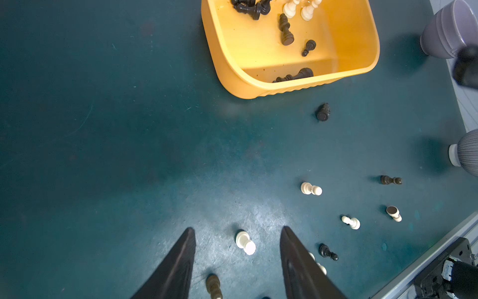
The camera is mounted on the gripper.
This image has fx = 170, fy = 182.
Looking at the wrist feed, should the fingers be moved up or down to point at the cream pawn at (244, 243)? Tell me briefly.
Looks like down.
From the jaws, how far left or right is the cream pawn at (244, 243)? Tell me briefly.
0.9 centimeters right, roughly.
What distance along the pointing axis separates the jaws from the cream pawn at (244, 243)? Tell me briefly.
5.6 centimeters in the pointing direction.
